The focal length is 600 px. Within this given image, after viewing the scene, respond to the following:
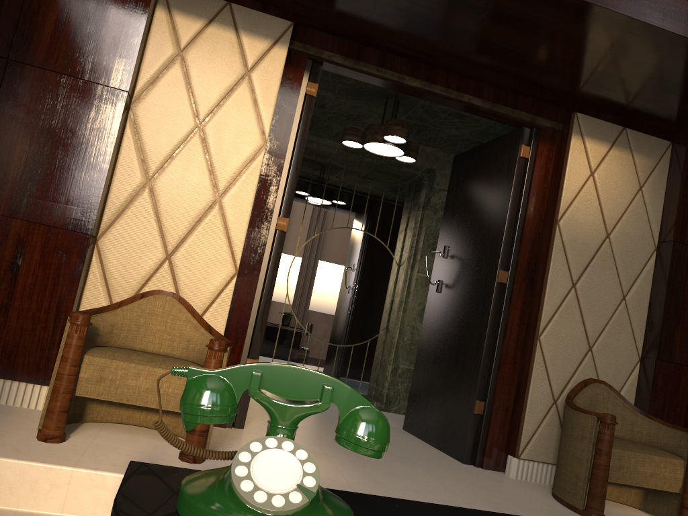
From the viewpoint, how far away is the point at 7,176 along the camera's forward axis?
2321 millimetres

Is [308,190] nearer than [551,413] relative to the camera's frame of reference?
No

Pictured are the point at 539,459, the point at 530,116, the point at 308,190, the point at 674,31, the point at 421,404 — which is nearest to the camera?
the point at 674,31

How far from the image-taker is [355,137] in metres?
3.72

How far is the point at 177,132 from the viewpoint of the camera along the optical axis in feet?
8.45

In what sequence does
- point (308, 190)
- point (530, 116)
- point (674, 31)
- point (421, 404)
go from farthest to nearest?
point (308, 190)
point (421, 404)
point (530, 116)
point (674, 31)

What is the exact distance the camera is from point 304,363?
180 inches

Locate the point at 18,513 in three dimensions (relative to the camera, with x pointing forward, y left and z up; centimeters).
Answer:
(167, 91, -72)

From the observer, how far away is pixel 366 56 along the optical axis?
9.66ft

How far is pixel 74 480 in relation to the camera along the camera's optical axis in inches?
67.9

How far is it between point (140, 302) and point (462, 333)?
1.74 metres

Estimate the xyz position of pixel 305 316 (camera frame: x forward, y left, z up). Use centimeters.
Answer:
(460, 30, -45)

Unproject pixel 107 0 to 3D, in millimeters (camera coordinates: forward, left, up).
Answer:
(2453, 972, 1061)

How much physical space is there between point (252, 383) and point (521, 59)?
2635 millimetres

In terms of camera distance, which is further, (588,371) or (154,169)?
(588,371)

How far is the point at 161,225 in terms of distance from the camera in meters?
2.54

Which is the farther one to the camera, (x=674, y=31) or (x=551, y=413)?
(x=551, y=413)

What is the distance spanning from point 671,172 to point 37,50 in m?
3.08

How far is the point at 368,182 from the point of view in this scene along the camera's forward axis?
188 inches

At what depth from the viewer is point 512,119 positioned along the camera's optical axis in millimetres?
3126

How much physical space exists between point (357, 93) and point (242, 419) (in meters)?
2.17

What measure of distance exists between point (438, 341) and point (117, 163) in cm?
203

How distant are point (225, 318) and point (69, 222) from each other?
2.41 ft
